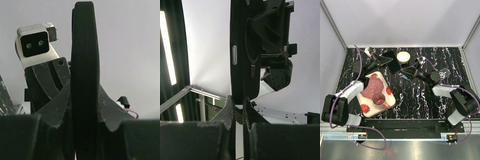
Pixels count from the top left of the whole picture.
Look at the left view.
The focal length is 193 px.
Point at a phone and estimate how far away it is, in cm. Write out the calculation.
Pixel: (84, 37)
Edges: (70, 88), (98, 88)
Size in pixels = 98 - 70 = 28 px
Real size: about 1.2 cm
Depth = focal length * real size / size in pixels = 193 * 1.2 / 28 = 8.3 cm
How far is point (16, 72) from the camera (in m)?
0.834
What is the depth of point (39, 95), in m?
0.260
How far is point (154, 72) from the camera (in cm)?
89.8
